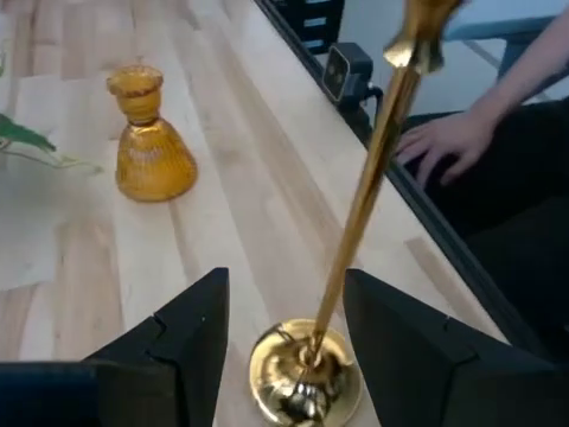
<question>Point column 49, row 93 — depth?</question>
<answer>about 0.396 metres</answer>
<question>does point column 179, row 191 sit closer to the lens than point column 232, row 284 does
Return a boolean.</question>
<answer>false</answer>
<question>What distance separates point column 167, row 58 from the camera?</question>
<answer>about 0.457 metres</answer>
